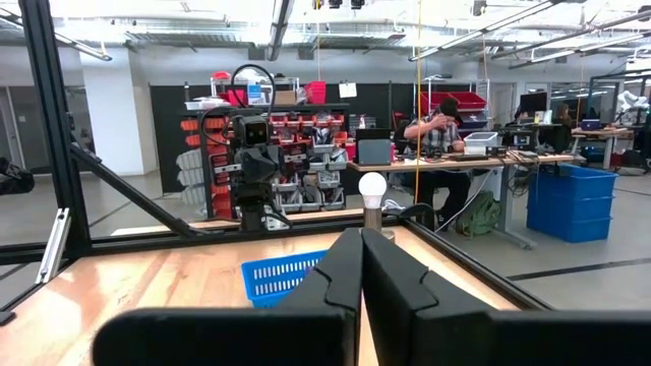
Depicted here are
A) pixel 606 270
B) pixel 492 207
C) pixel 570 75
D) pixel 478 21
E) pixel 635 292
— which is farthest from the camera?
pixel 570 75

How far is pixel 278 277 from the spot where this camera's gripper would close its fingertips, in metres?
0.428

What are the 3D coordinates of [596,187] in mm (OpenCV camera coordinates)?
(2269, 24, 2721)

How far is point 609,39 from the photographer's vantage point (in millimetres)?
5041

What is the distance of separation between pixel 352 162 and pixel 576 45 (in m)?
4.914

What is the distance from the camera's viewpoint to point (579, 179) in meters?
2.673

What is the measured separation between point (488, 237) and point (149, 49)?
5.174 metres

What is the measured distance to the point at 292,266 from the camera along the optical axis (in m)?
0.517

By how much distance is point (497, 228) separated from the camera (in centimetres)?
303.9

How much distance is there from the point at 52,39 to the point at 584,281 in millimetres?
2868

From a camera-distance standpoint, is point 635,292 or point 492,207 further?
point 492,207

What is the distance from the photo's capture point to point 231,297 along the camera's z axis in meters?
0.511

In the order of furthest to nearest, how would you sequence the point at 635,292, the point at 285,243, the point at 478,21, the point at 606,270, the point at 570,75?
the point at 570,75
the point at 478,21
the point at 606,270
the point at 635,292
the point at 285,243

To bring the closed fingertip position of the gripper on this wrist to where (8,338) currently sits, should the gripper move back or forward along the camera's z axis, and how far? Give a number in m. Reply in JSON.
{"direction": "forward", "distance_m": 0.318}

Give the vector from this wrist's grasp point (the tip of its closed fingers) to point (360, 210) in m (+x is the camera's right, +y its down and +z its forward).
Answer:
(0.080, 0.053, 0.783)

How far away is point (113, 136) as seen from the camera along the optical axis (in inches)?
192.67

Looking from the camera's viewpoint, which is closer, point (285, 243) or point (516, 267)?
point (285, 243)

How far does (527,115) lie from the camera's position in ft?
14.517

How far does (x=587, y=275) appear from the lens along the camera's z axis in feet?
7.310

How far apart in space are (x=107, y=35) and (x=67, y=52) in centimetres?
76.9

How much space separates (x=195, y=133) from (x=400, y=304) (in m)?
2.892

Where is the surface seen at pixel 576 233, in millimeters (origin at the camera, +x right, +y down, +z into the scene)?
(2135, 417, 2771)

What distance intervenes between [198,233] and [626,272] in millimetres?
2841

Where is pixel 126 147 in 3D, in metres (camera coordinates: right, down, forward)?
(-3.060, -0.562, 4.939)

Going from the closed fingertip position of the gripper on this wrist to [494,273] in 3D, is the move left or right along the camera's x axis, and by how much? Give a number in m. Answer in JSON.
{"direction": "right", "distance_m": 0.266}

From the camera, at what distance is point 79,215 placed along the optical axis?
2.202 ft

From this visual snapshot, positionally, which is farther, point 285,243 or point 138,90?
point 138,90
